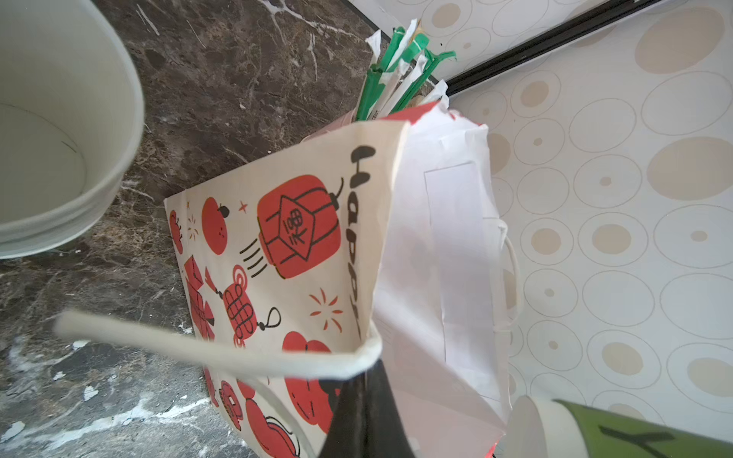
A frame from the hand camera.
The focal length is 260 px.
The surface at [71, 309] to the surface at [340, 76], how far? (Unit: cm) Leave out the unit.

43.3

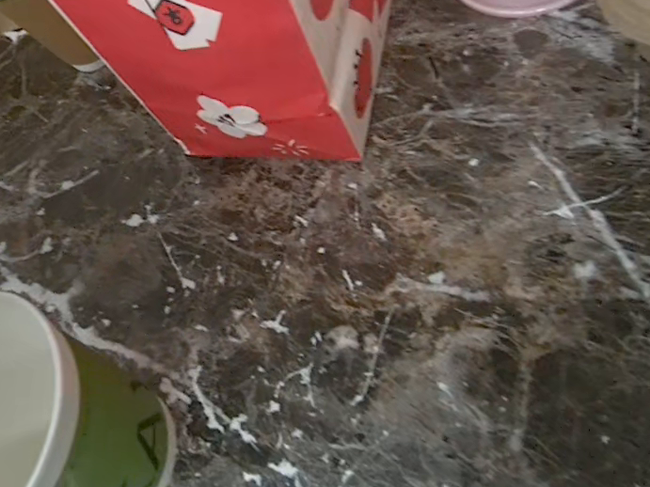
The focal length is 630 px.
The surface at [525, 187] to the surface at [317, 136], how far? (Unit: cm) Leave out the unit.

10.0

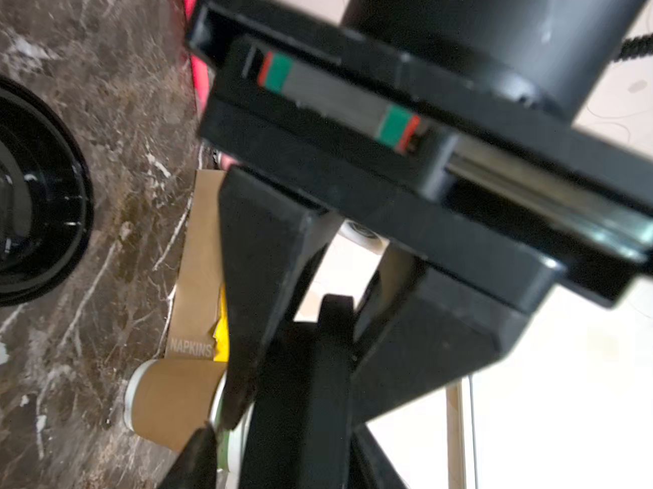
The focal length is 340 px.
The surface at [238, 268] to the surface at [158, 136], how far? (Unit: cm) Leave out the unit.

28.3

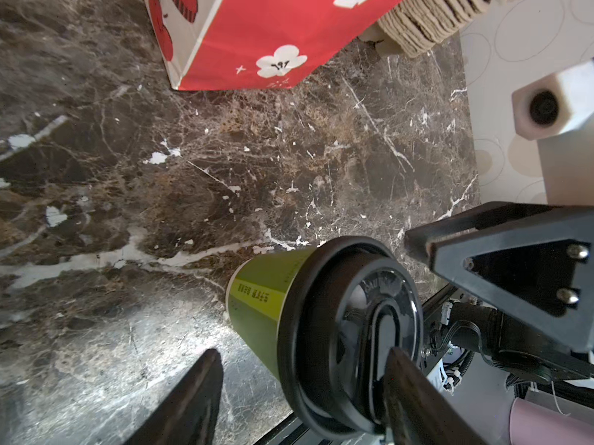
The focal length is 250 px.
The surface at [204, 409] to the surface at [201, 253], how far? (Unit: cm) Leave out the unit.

11.9

